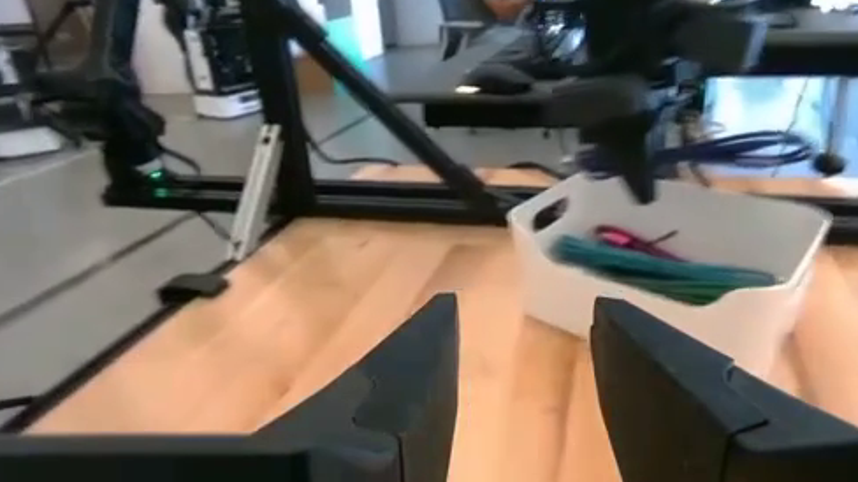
**Estimate the distance from the fingertips to the white bin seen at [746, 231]. Answer in cm.**
Looks like 37.9 cm.

